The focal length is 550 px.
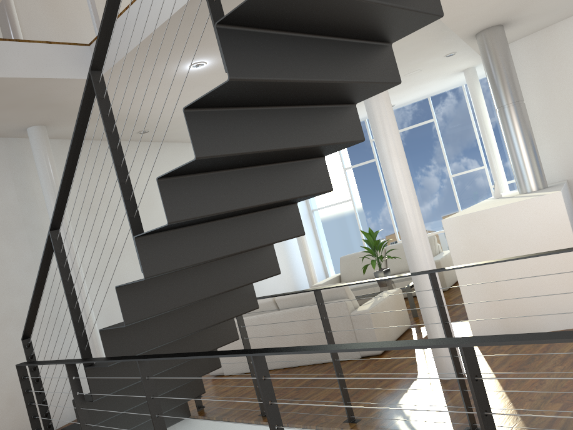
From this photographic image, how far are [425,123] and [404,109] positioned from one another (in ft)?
1.29

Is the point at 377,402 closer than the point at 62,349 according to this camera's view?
Yes

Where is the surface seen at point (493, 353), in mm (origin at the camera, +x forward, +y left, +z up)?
(3344, -1257, -839)

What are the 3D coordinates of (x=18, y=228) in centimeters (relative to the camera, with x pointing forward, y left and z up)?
(453, 219, -11)

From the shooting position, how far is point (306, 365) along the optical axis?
427 cm

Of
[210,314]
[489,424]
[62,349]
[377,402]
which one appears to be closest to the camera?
[489,424]

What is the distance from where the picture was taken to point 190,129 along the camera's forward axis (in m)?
1.77

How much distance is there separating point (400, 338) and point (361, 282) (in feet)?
6.22

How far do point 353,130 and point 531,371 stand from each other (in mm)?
1618

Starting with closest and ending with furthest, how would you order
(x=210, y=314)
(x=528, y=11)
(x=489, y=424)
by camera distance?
(x=489, y=424), (x=210, y=314), (x=528, y=11)

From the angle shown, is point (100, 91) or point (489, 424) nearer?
point (489, 424)

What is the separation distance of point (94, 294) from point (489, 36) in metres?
4.03

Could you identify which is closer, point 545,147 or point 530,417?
point 530,417

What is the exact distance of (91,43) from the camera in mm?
3851

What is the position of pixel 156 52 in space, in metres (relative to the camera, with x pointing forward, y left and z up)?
(3.67, 0.86, 1.07)

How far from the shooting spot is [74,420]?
4524mm

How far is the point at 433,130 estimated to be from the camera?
8.07 metres

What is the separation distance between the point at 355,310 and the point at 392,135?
148 centimetres

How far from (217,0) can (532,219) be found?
261 centimetres

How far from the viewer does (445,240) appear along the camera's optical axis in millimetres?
8147

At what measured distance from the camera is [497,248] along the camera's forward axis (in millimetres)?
3581

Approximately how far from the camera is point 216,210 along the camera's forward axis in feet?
6.85

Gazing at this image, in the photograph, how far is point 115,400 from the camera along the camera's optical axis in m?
2.92
